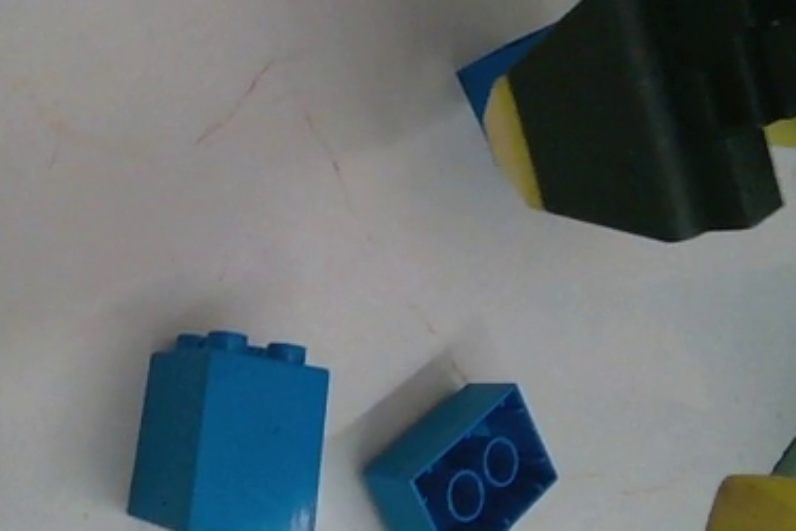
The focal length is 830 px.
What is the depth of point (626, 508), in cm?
28.6
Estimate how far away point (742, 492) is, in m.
0.09
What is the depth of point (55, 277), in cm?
19.3
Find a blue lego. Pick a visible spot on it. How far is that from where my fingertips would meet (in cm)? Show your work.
Where the fingertips would meet: at (290, 522), depth ~ 9.4 cm
Blue lego: at (236, 414), depth ~ 17.7 cm
Forward = object depth - fingertip depth = 17.7 - 9.4 = 8.3 cm
Right of the fingertips ~ -1.0 cm
Down from the fingertips ~ 0.8 cm
Straight-line distance = sqrt(forward**2 + right**2 + down**2) = sqrt(8.3**2 + (-1.0)**2 + 0.8**2) = 8.4 cm
